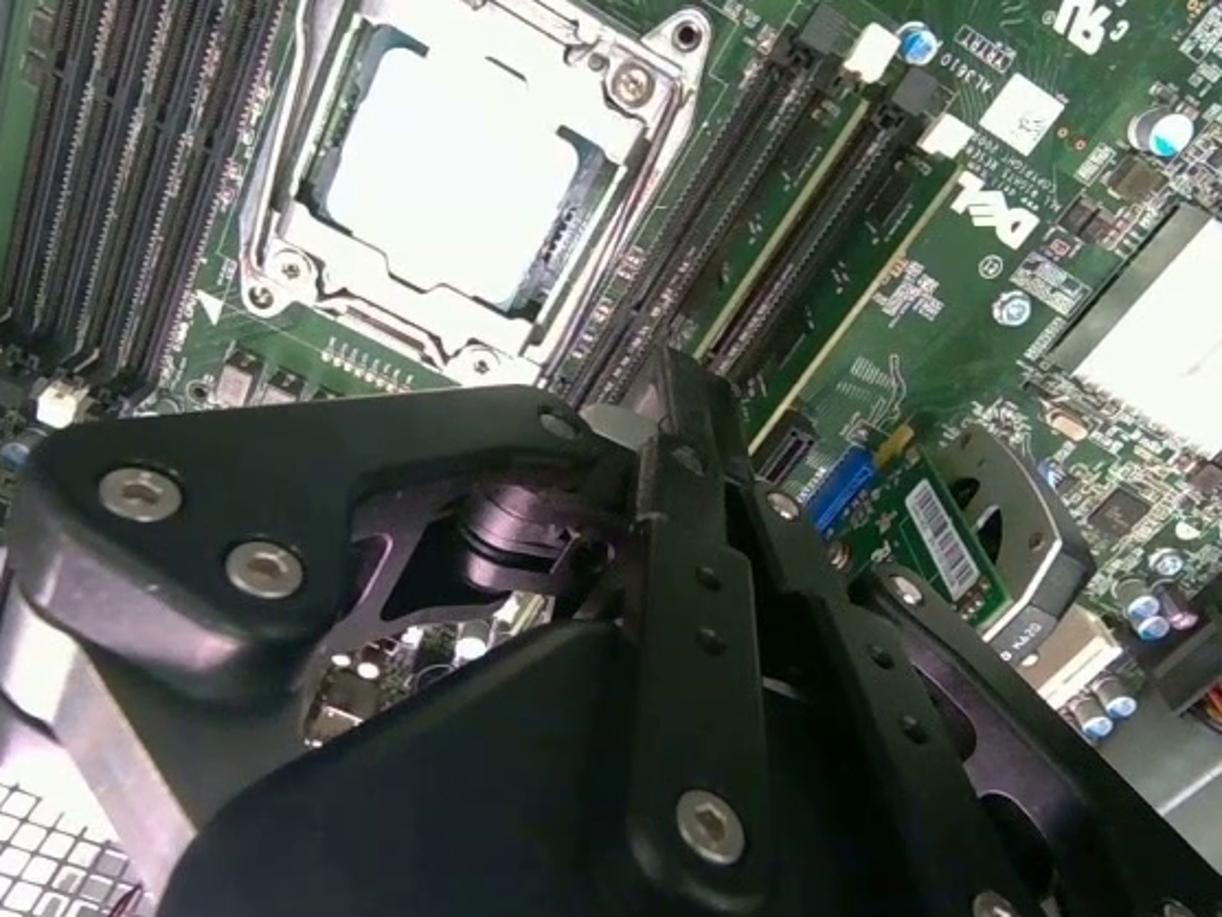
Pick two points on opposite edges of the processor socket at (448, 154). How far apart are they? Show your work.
Real span ≈ 7.7 cm
Opposite edges: (282, 100), (641, 217)
Span in pixels = √((641 − 282)² + (217 − 100)²) = 378 px
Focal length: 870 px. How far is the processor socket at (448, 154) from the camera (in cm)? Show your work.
Depth = focal length × real span / span in pixels = 870 × 7.7 / 378 = 17.7 cm
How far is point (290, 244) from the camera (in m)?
0.186
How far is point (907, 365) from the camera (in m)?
0.203
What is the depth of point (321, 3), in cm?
16.5
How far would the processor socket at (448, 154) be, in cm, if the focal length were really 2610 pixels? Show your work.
Depth = focal length × real span / span in pixels = 2610 × 7.7 / 378 = 53.2 cm
